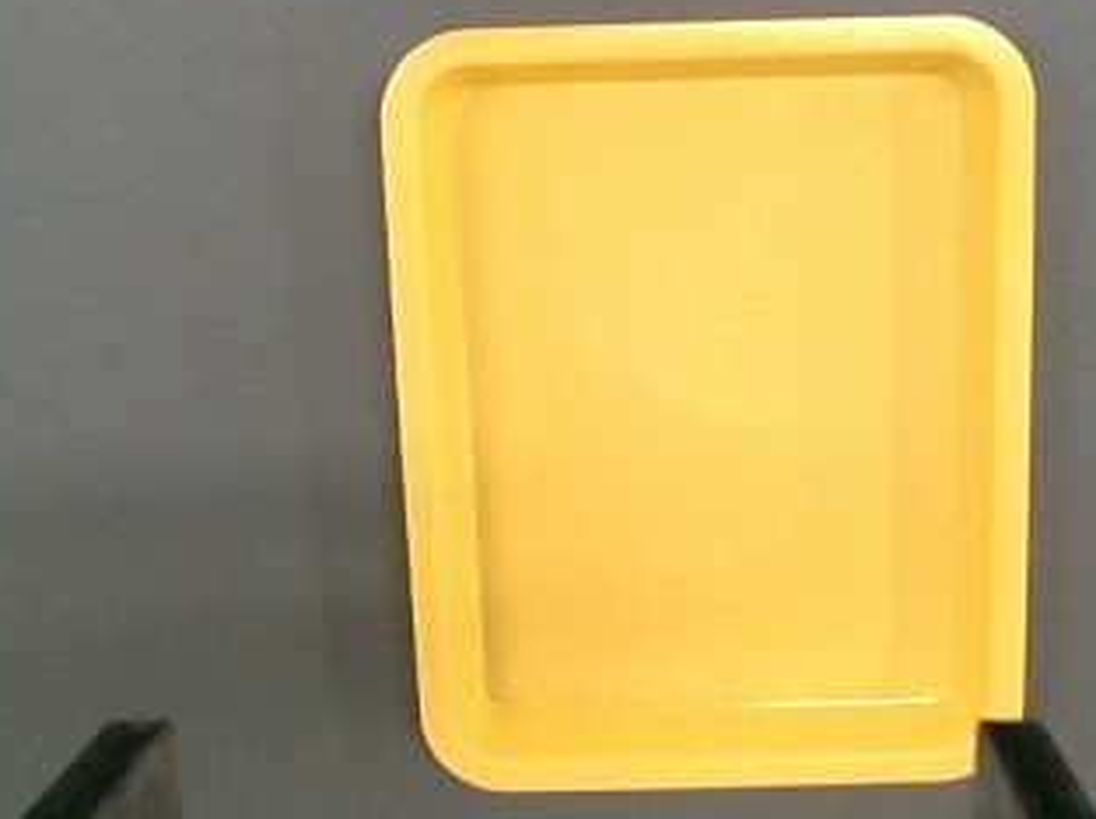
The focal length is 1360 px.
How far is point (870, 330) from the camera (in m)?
0.589
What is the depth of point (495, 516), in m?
0.607
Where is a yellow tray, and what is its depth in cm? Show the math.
Position in the image: (719, 411)
Opposite edges: (704, 21), (726, 788)
Size in pixels = sqrt((726 - 704)^2 + (788 - 21)^2) = 767 px
Physical size ≈ 33.5 cm
Depth = focal length * physical size / size in pixels = 1360 * 33.5 / 767 = 59.4 cm
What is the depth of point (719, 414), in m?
0.597
